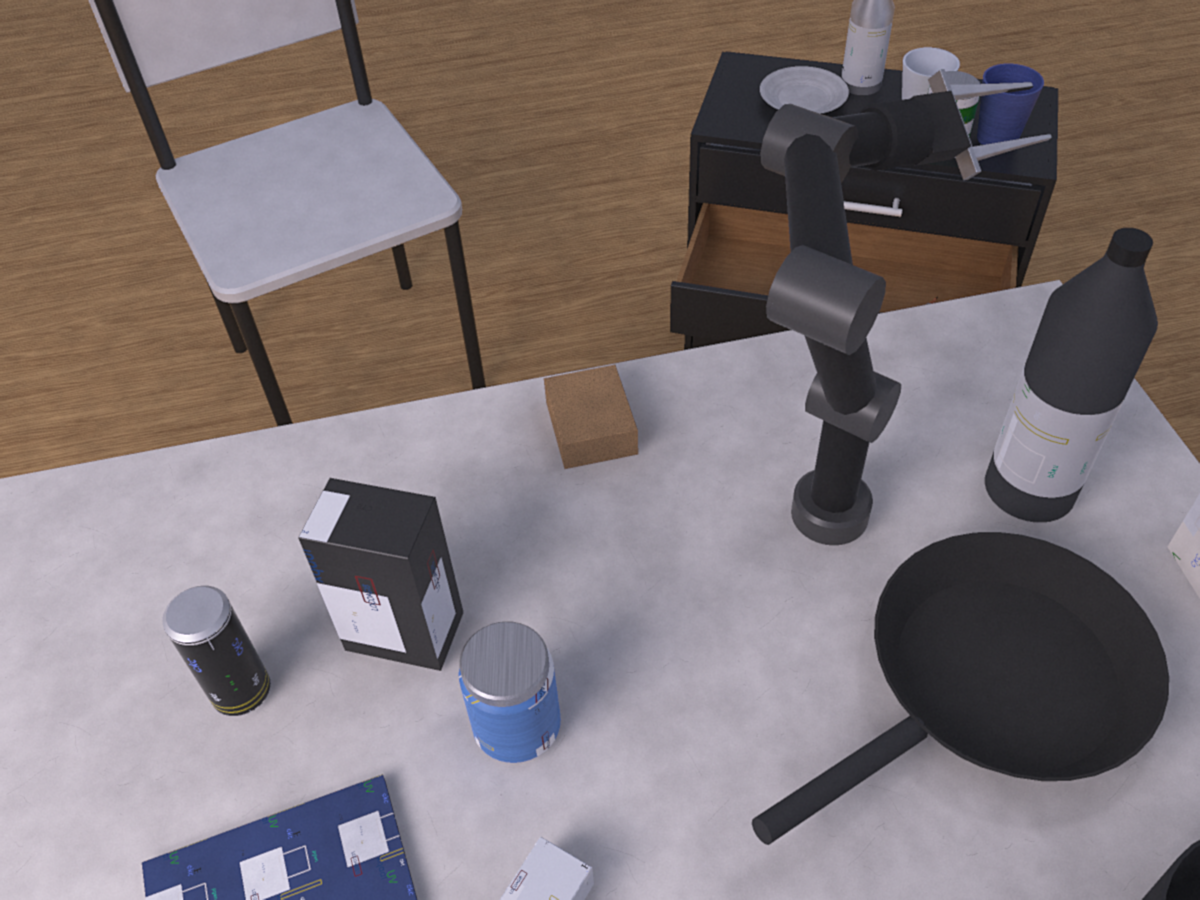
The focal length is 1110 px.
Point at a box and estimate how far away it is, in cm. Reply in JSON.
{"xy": [384, 572], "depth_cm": 88.2}
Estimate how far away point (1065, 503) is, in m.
1.054
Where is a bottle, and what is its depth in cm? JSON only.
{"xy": [1074, 382], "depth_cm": 93.1}
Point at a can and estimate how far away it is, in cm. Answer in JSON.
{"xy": [217, 650], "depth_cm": 88.9}
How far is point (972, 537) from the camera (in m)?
1.011
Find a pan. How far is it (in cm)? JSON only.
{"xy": [1004, 668], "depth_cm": 96.7}
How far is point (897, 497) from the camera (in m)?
1.099
